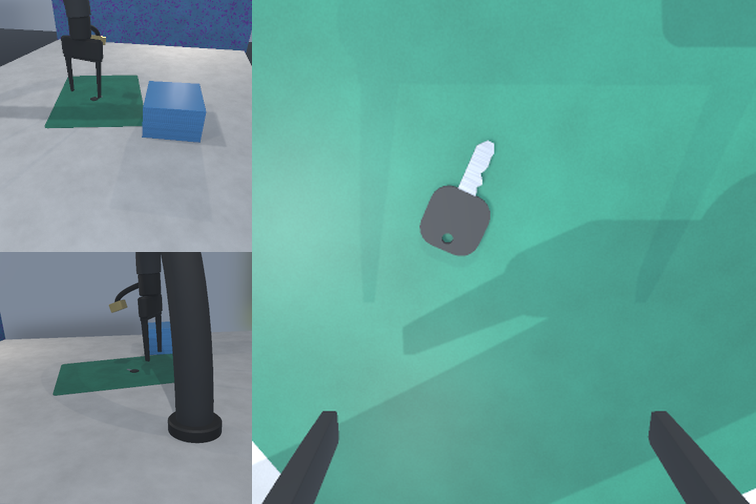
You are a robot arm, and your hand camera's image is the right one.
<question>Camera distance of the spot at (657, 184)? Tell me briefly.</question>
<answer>Approximately 6.8 inches.</answer>
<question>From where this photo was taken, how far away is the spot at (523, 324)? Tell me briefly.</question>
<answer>Approximately 7.2 inches.</answer>
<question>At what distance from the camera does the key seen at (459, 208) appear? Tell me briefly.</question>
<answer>Depth: 6.5 inches.</answer>
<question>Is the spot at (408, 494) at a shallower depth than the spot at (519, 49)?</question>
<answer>No.</answer>
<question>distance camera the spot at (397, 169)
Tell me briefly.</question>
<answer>About 6.4 inches.</answer>
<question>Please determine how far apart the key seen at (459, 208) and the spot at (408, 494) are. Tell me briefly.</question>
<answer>They're about 5.1 inches apart.</answer>
